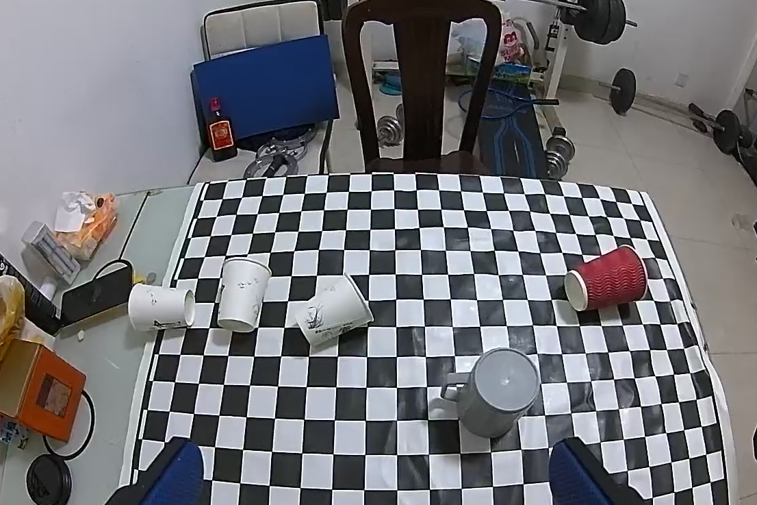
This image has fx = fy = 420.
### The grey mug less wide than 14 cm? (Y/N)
Y

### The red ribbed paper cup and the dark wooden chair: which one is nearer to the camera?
red ribbed paper cup

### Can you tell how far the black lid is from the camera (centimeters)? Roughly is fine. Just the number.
45

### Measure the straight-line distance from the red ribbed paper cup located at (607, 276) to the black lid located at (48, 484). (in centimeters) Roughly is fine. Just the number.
88

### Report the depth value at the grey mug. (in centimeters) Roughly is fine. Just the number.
43

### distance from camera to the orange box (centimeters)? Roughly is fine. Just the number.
45

